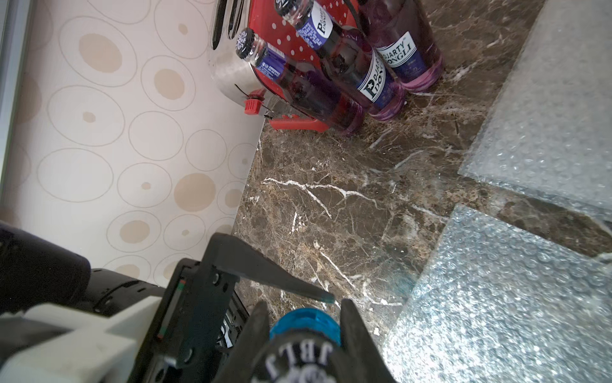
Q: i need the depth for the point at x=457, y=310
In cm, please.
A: 23.8
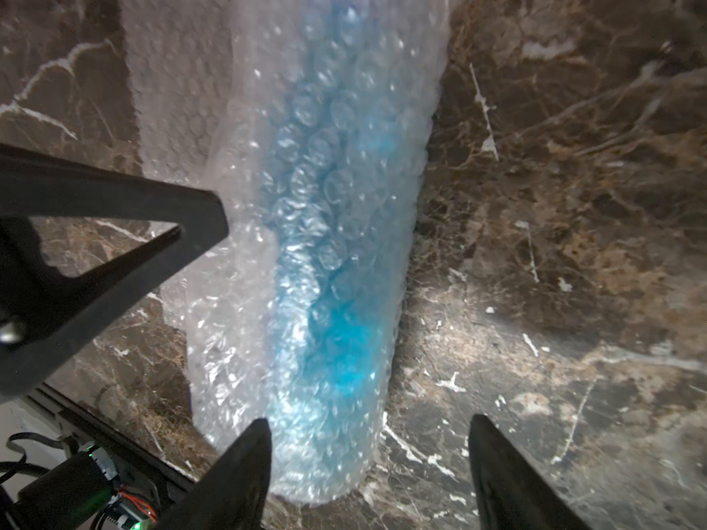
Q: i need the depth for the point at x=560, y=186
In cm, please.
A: 10.5
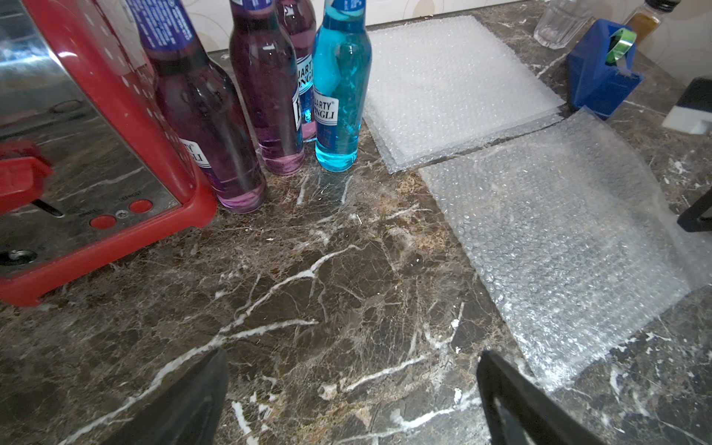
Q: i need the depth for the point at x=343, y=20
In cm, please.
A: 18.7
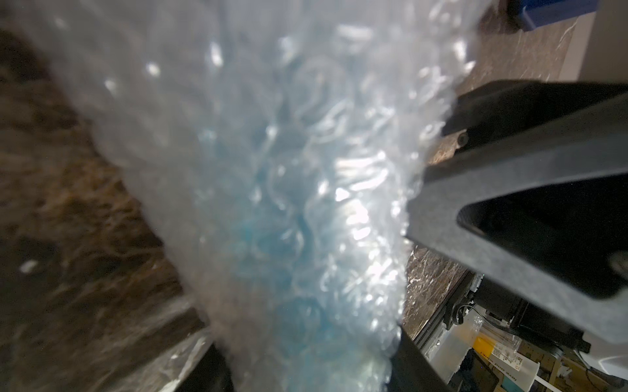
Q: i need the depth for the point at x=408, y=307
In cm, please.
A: 25.0
